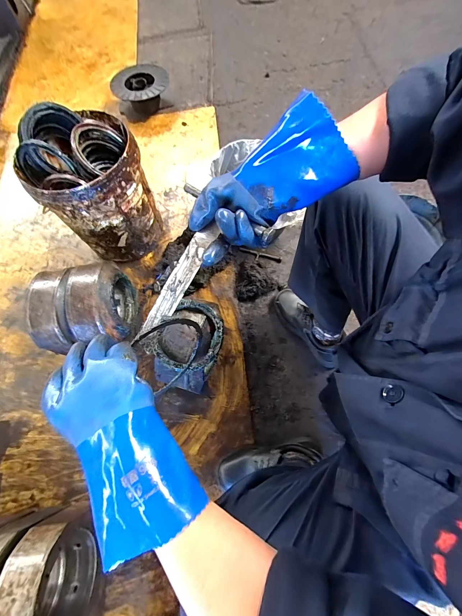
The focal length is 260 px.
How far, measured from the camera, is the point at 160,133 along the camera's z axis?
1112 mm

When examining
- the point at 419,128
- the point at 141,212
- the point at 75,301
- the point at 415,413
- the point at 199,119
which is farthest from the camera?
the point at 199,119

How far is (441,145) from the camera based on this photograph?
25.4 centimetres

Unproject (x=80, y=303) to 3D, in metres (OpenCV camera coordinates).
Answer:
(-0.351, -0.010, 0.616)

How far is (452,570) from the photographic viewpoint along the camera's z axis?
0.521ft

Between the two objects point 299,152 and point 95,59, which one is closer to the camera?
point 299,152

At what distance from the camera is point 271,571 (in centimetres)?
23.0

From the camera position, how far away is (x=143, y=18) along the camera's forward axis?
144.3 cm

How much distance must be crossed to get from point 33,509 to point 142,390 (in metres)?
0.683

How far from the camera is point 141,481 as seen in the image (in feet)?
0.811

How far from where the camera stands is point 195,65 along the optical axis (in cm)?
127.1

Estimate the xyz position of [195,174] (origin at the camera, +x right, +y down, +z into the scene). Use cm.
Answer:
(-13.9, -52.9, 104.6)

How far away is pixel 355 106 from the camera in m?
1.141

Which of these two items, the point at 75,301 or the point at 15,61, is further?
the point at 15,61

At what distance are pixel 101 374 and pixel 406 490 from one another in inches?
11.92

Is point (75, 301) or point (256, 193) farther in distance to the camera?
point (75, 301)

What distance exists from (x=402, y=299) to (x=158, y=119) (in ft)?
4.168

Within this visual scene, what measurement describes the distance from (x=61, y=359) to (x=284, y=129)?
84.6 cm

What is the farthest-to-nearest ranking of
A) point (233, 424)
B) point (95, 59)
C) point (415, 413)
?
point (95, 59) > point (233, 424) > point (415, 413)

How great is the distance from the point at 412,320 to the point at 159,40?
6.060 ft

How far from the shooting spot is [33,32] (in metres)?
1.420

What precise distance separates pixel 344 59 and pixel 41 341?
1.729 m

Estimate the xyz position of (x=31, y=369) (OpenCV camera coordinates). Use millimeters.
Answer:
(-596, 185, 789)
